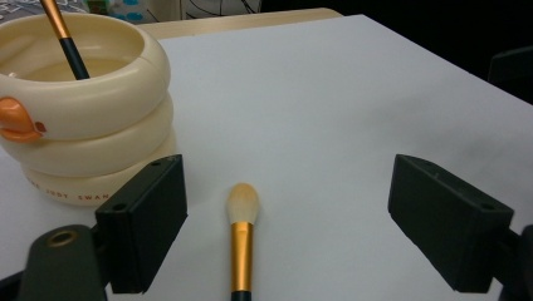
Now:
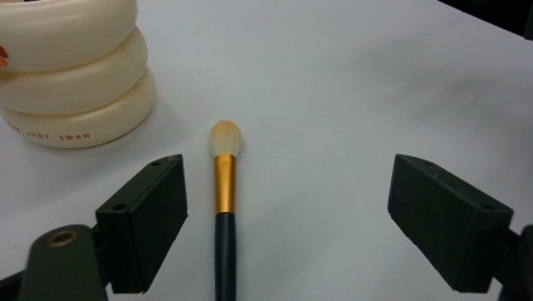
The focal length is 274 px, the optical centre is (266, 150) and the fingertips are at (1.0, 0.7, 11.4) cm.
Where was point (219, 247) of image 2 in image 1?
out of view
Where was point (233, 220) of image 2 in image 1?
[249, 296]
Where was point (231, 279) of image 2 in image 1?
out of view
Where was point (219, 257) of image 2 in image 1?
out of view
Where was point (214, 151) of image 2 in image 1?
[231, 216]
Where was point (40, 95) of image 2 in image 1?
[67, 161]
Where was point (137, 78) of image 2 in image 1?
[162, 140]
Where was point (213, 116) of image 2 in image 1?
[230, 174]
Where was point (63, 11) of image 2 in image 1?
[104, 86]
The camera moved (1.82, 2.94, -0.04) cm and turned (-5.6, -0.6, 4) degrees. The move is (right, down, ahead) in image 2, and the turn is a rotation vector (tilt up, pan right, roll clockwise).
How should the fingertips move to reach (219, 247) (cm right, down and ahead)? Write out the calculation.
Same point in image 1: out of view, so can't triangulate
Estimated depth ≈ 15.8 cm
Right of the camera = (x − centre x) × depth ÷ focal length = (219 − 266) × 15.8 ÷ 274 = -2.7 cm
Down from the camera = (y − centre y) × depth ÷ focal length = (247 − 150) × 15.8 ÷ 274 = 5.6 cm
From the fingertips = (right, down, depth) − fingertips = (-2.7, 5.6, 15.8) − (1.0, 0.7, 11.4) = (-3.7, 4.9, 4.4) cm
Between the fingers? no
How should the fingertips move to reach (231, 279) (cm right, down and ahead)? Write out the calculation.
Same point in image 1: out of view, so can't triangulate
Estimated depth ≈ 14.9 cm
Right of the camera = (x − centre x) × depth ÷ focal length = (231 − 266) × 14.9 ÷ 274 = -1.9 cm
Down from the camera = (y − centre y) × depth ÷ focal length = (279 − 150) × 14.9 ÷ 274 = 7.0 cm
From the fingertips = (right, down, depth) − fingertips = (-1.9, 7.0, 14.9) − (1.0, 0.7, 11.4) = (-2.9, 6.3, 3.5) cm
Between the fingers? no
